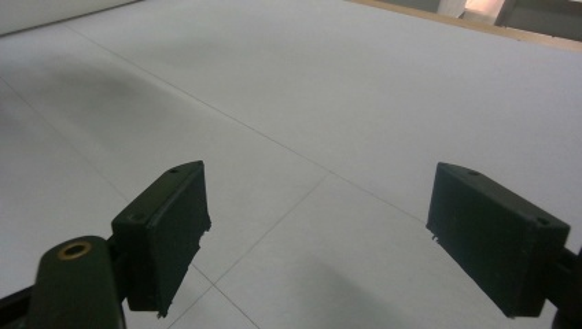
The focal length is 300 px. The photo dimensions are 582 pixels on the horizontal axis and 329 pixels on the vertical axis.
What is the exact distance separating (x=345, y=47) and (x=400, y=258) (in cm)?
24.0

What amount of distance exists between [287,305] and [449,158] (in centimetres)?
14.0

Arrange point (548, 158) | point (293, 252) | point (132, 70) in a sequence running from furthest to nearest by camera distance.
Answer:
point (132, 70) → point (548, 158) → point (293, 252)

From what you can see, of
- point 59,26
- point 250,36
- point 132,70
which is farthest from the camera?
point 59,26

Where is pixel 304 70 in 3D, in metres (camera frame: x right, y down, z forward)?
(0.013, -0.088, 0.277)

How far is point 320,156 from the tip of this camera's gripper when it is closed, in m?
0.084

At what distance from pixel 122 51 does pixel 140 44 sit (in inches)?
0.85

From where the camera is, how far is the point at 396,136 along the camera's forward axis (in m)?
0.209

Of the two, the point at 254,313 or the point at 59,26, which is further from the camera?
the point at 59,26

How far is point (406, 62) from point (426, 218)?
0.613 feet

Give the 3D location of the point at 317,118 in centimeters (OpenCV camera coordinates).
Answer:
(2.1, -3.5, 22.4)

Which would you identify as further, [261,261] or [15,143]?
[15,143]

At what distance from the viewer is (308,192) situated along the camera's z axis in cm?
17.4

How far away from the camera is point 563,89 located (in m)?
0.250

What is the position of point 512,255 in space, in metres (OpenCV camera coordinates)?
(0.047, 0.019, 0.063)

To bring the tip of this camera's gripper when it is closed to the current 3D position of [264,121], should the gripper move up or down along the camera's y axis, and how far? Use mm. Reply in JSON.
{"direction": "up", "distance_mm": 41}

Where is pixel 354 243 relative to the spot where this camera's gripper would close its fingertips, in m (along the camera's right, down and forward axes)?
(0.024, 0.031, 0.037)

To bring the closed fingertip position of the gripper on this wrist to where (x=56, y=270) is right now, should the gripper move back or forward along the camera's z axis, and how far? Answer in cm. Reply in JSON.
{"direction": "back", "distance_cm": 5.3}

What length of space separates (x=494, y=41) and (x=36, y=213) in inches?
16.85

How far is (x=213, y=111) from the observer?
9.10 inches

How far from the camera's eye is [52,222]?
159 millimetres

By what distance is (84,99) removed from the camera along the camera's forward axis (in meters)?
0.245

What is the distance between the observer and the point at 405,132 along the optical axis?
213mm

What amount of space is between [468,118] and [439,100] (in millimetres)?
28

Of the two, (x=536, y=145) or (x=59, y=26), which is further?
(x=59, y=26)

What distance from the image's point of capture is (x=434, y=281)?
0.135 meters

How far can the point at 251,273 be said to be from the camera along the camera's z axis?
139 mm
